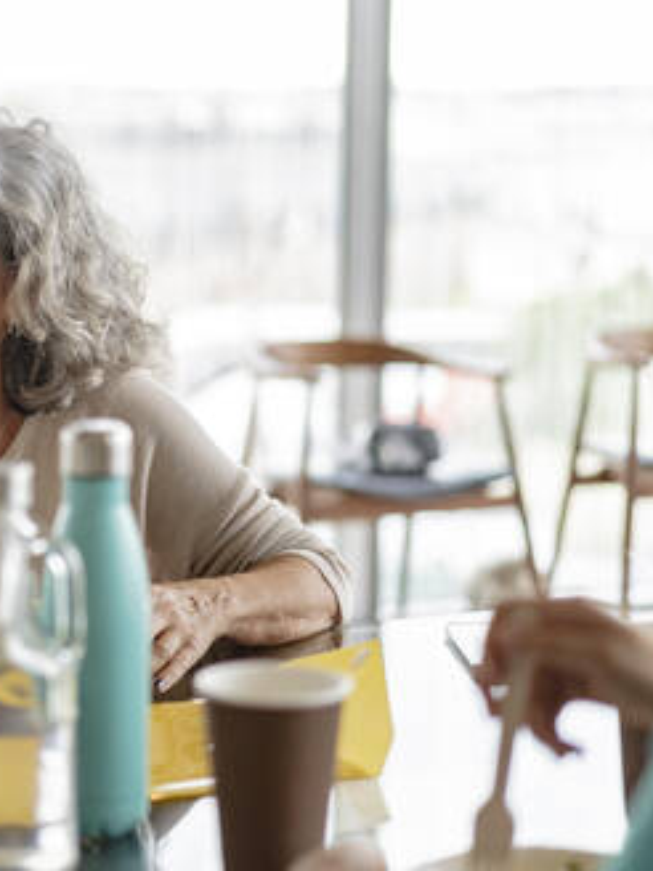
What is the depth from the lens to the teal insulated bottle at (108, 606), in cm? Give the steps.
Edges: (93, 419), (124, 835)
Actual span across the line of sight ≈ 27.5 cm
Span in the image = √((124 - 93)² + (835 - 419)²) = 417 px
Focal length ≈ 1720 px
Distance from the camera = focal length · actual span / span in the image = 1720 · 27.5 / 417 = 113.4 cm
